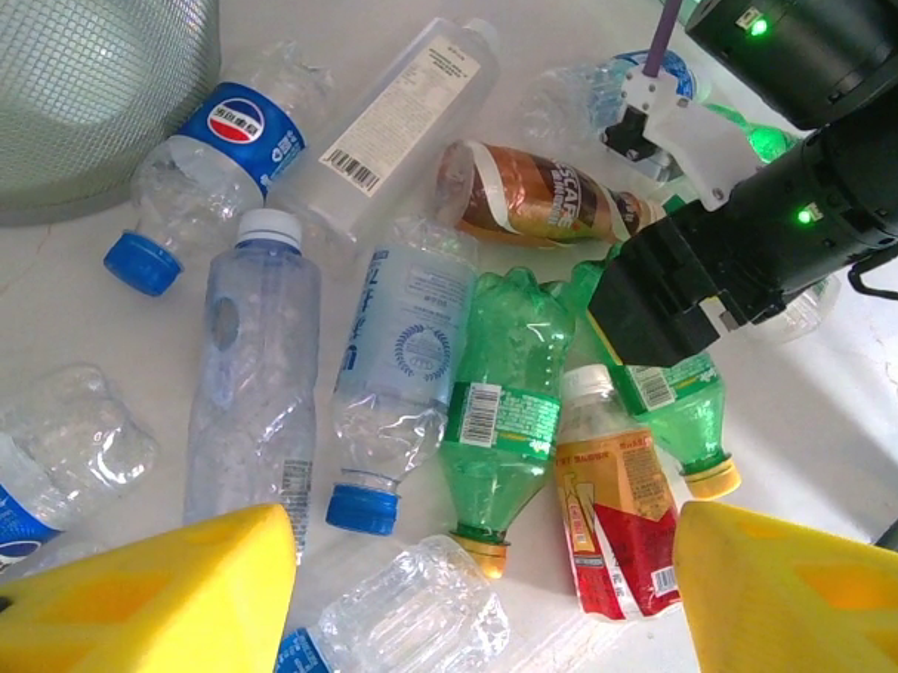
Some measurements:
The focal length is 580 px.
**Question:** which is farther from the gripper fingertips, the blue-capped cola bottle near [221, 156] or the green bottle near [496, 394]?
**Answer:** The blue-capped cola bottle

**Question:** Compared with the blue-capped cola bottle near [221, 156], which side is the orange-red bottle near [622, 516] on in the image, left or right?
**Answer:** Right

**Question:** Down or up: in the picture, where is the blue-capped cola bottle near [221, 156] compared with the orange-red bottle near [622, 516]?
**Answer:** Up

